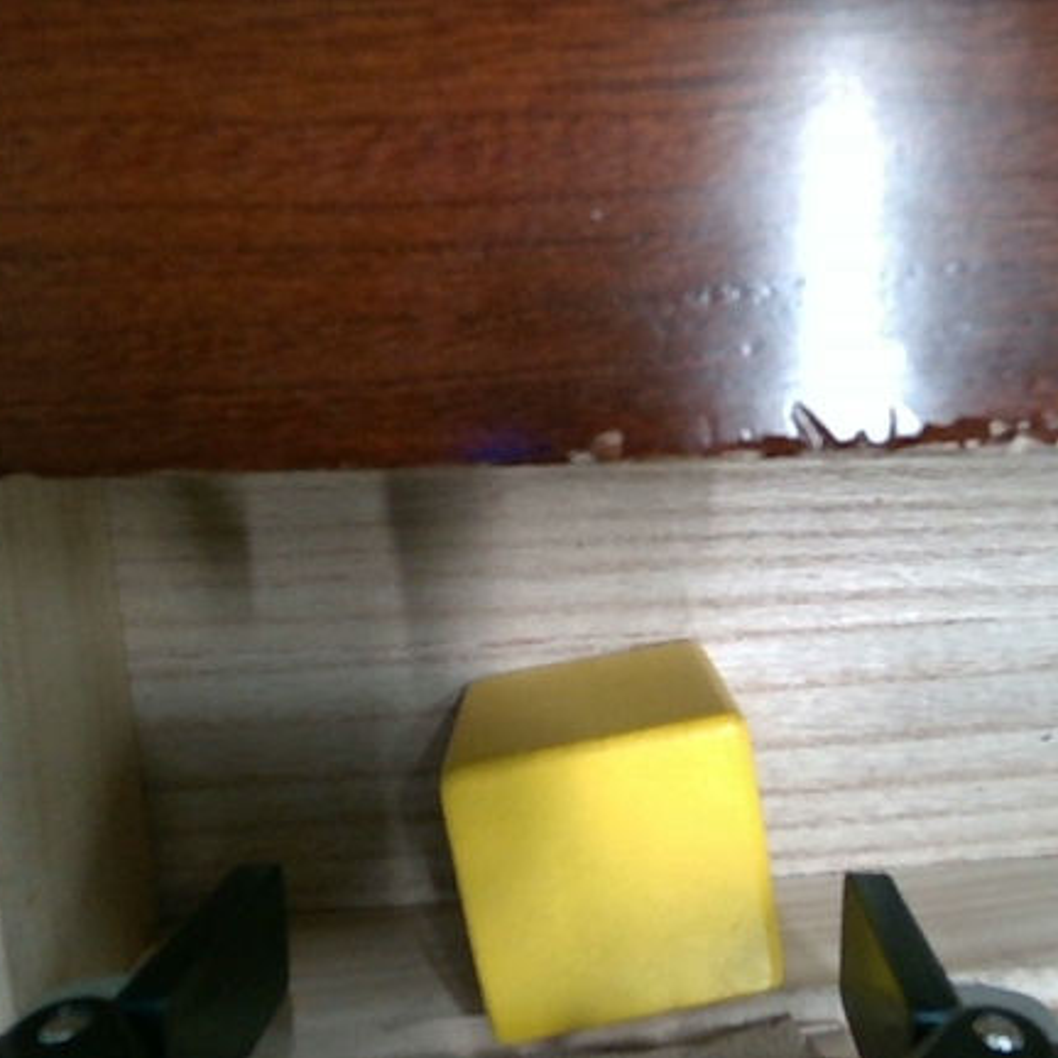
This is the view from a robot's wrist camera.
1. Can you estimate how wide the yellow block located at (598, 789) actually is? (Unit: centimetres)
The yellow block located at (598, 789): about 4.9 cm.
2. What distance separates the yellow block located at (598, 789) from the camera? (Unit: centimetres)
15.0 cm.
